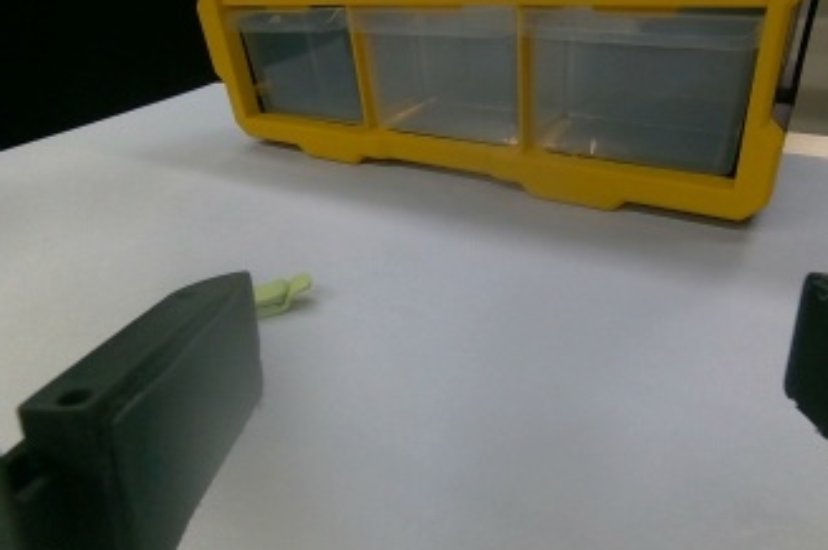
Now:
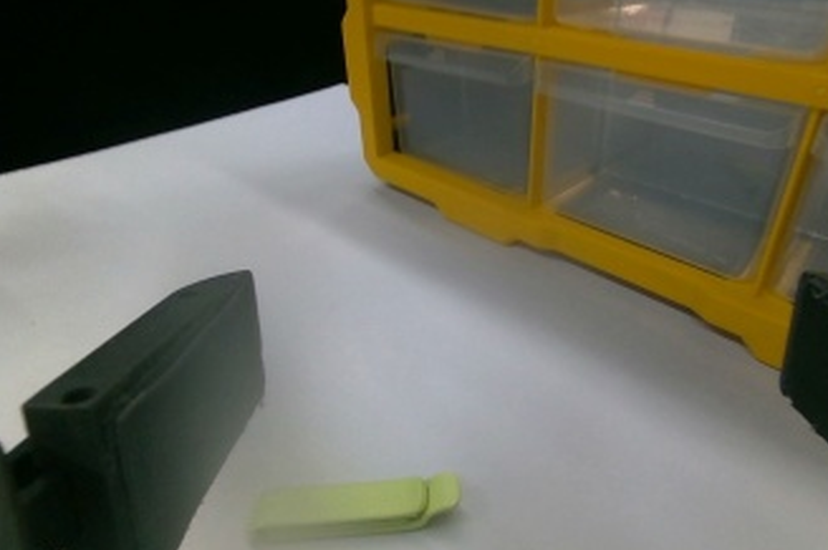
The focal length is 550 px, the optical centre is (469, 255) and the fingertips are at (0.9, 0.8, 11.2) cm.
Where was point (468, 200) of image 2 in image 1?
[322, 134]
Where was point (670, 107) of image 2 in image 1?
[436, 23]
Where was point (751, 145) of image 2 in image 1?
[487, 38]
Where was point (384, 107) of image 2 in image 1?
[245, 74]
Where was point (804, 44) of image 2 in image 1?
out of view
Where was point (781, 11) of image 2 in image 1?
out of view
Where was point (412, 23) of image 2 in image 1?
out of view
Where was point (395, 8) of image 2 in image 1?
out of view
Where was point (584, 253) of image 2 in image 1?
[412, 154]
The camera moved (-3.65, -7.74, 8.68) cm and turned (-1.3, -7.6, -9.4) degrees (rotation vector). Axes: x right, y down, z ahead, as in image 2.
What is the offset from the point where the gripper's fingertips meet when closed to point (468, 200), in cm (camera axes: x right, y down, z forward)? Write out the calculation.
In image 1: (322, 134)
Lens distortion: small
With the camera's turn undone = (322, 134) rotated by (1.3, 7.6, 9.4) degrees = (419, 108)
Disparity in y = 108 - 200 = -92 px
Pixels from centre = 108 - 255 = -147 px
Depth = (focal length × move down - pixels from centre × move ahead) / disparity = (550 × (-7.74) - (-147) × 8.68) / (-92) = (-4257 - (-1275.96)) / (-92) = -2981.04 / (-92) = 32.4 cm
Right of the camera = (x - centre x) × depth / focal length = (468 - 469) × 32.4 / 550 = -0.1 cm
Down from the camera = (y - centre y) × depth / focal length = (200 - 255) × 32.4 / 550 = -3.2 cm
Offset = (right, down, depth) - fingertips = (-0.1, -3.2, 32.4) - (0.9, 0.8, 11.2) = (-1.0, -4.0, 21.2) cm
Between the fingers? no
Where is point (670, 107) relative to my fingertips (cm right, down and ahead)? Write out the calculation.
In image 1: (436, 23)
Lens distortion: small
With the camera's turn undone = (436, 23) rotated by (1.3, 7.6, 9.4) degrees = (549, 11)
Disparity in x = 549 - 670 = -121 px
Pixels from centre = 549 - 469 = 80 px
Depth = (focal length × move right - pixels from centre × move ahead) / disparity = (550 × (-3.65) - 80 × 8.68) / (-121) = (-2007.5 - 694.4) / (-121) = -2701.9 / (-121) = 22.3 cm
Right of the camera = (x - centre x) × depth / focal length = (670 - 469) × 22.3 / 550 = 8.1 cm
Down from the camera = (y - centre y) × depth / focal length = (107 - 255) × 22.3 / 550 = -6.0 cm
Offset = (right, down, depth) - fingertips = (8.1, -6.0, 22.3) - (0.9, 0.8, 11.2) = (7.2, -6.8, 11.1) cm
Between the fingers? no
